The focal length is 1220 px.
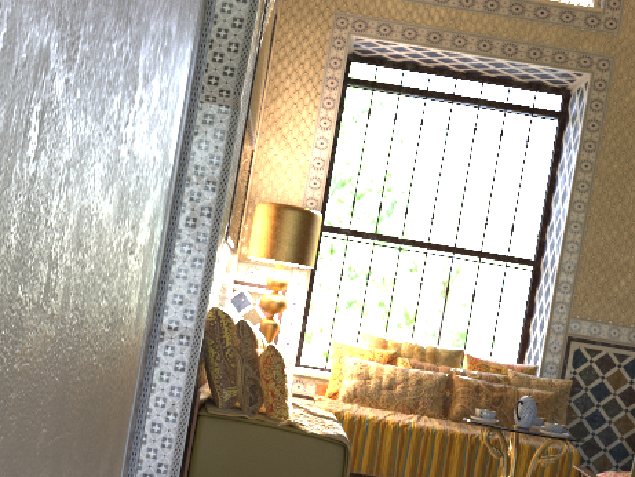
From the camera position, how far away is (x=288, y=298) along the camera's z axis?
560 inches

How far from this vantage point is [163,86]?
4.69m

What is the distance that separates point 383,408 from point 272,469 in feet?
13.4

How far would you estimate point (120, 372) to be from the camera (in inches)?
189

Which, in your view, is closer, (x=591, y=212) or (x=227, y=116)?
(x=227, y=116)

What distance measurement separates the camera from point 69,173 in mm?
3078

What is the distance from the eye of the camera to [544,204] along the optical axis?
50.5 ft

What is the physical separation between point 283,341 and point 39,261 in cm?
1139

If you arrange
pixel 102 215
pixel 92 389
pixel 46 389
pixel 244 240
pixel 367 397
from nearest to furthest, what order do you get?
pixel 46 389 → pixel 102 215 → pixel 92 389 → pixel 367 397 → pixel 244 240

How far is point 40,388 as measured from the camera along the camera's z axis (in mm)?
3136

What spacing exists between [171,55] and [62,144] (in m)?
1.93

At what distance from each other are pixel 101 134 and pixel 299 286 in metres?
10.8

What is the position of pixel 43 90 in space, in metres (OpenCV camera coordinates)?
(-0.59, -0.32, 2.63)

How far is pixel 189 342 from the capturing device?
30.1 ft

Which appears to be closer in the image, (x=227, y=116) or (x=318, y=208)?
(x=227, y=116)

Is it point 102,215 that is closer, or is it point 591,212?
point 102,215

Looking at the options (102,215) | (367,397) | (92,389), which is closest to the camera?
(102,215)

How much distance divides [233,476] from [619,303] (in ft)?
21.2

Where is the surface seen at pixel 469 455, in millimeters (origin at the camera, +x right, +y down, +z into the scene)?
(1588, 2280, 12819)

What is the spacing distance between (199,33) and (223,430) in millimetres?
4595

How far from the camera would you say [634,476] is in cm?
782

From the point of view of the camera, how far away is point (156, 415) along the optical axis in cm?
915

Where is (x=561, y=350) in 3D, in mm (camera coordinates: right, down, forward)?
(2812, 1308, 14292)
